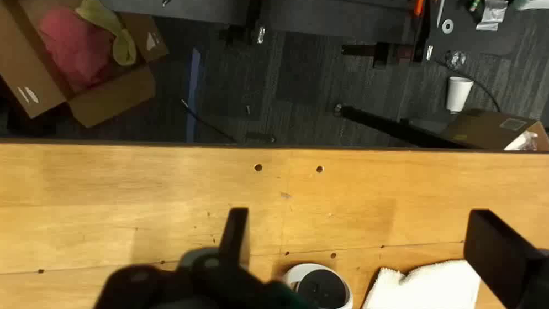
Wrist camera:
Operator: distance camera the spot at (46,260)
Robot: 44.3 centimetres
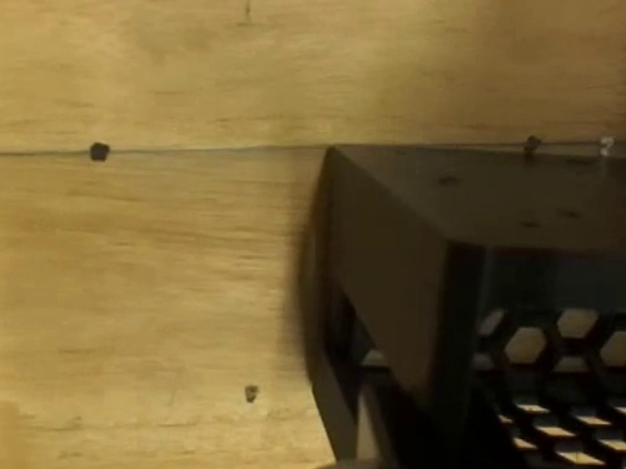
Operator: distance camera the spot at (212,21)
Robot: 26.2 centimetres
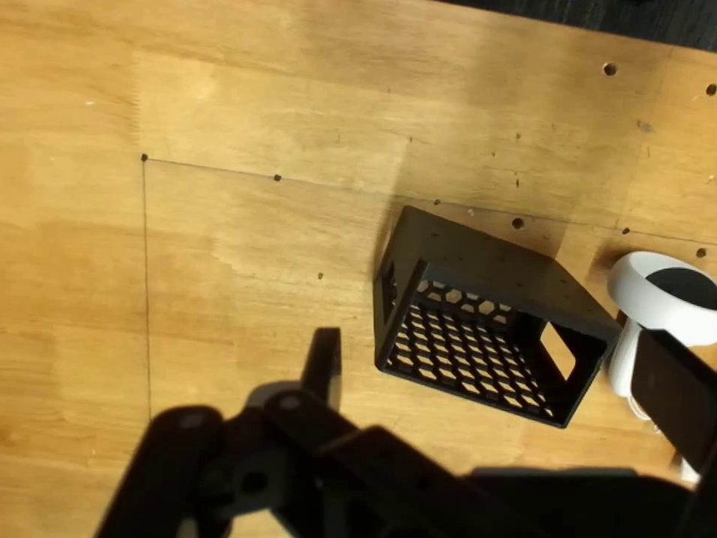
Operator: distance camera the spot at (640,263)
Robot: 41.8 centimetres
